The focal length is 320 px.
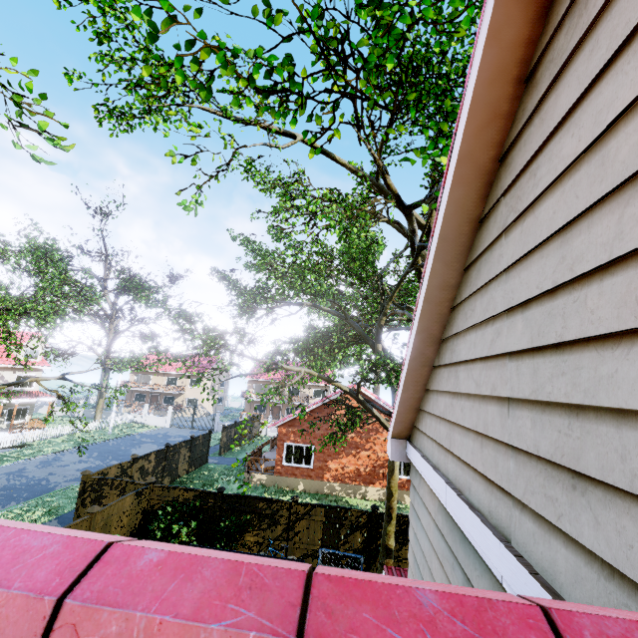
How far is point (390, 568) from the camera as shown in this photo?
7.05 m

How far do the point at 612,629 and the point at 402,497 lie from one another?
73.1 ft

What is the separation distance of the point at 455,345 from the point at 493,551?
4.94ft

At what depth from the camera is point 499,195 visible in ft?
6.67

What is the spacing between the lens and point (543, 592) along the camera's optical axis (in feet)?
4.25

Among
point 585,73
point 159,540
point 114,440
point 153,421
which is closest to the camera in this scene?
point 585,73

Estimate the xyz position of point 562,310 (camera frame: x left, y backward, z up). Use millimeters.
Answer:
(-1043, -1365, 36)

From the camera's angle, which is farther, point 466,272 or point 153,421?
point 153,421

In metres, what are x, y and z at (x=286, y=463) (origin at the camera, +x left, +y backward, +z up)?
(2.12, -20.88, -9.43)

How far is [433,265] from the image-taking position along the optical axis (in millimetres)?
2680

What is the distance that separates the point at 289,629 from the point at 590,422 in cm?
121

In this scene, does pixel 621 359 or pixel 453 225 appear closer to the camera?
pixel 621 359

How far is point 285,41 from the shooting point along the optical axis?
603cm

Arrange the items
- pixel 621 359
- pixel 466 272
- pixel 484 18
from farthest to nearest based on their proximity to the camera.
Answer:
pixel 466 272, pixel 484 18, pixel 621 359

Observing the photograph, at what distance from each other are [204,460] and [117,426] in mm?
19799

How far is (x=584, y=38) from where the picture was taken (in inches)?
52.6

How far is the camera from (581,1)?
53.6 inches

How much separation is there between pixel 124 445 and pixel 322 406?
68.6 feet

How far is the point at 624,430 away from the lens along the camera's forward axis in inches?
40.5

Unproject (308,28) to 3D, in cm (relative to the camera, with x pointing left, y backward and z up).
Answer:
(19, -568, 518)

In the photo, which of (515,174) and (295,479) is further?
(295,479)

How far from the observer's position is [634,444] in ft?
3.24

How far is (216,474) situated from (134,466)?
23.6 ft
